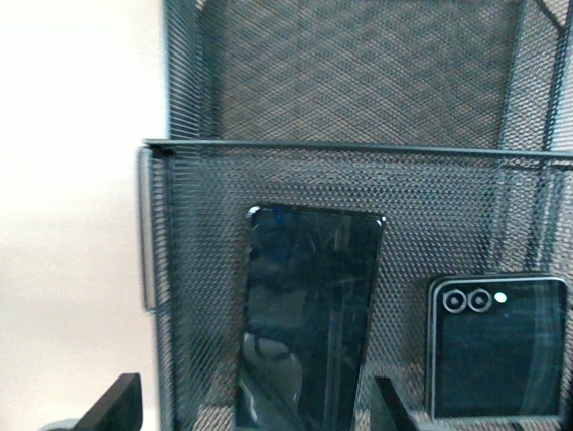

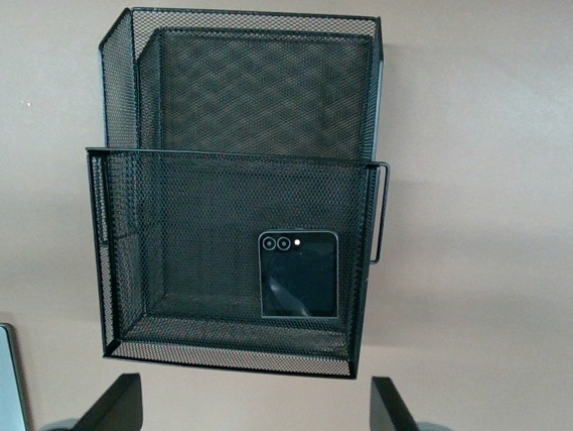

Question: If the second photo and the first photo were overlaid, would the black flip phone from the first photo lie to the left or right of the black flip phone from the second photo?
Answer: right

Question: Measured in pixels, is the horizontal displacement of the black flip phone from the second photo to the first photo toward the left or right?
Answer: right

